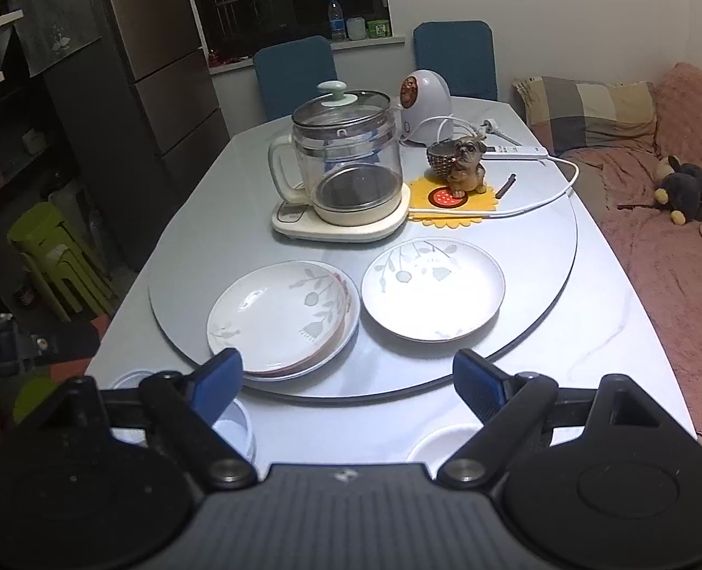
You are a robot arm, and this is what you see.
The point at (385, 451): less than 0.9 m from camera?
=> yep
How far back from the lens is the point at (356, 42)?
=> approx. 156.2 cm
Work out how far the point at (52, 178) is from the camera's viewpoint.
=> approx. 204.9 cm
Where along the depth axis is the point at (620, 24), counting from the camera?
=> approx. 124.8 cm
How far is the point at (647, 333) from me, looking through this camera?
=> approx. 43.2 cm
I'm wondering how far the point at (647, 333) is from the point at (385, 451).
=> approx. 37.9 cm
